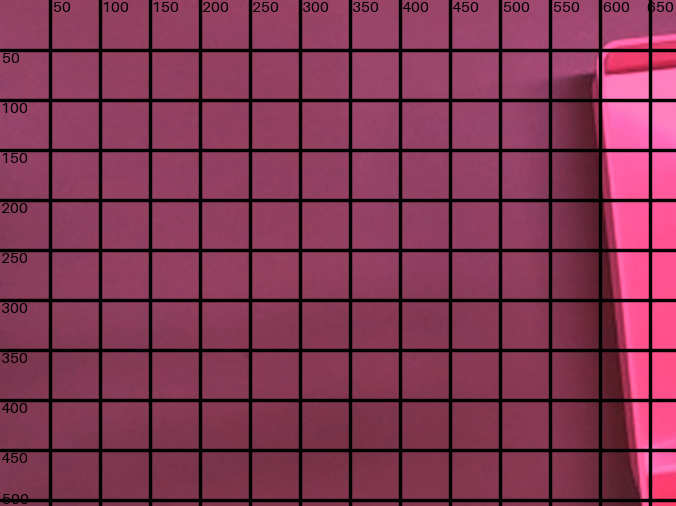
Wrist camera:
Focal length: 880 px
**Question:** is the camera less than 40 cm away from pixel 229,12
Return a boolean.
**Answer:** False

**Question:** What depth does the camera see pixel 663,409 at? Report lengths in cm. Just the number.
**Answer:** 62.3

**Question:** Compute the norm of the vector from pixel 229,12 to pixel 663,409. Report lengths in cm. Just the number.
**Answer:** 43.3

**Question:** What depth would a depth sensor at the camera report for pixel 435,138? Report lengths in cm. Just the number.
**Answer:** 63.4

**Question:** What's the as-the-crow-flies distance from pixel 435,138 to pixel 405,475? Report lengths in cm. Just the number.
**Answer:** 25.2

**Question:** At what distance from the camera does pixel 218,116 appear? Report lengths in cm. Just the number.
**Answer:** 65.8

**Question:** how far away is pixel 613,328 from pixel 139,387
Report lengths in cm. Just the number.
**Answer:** 35.7

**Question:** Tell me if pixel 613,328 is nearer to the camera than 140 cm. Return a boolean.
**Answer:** True

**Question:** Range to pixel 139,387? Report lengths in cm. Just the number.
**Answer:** 68.8

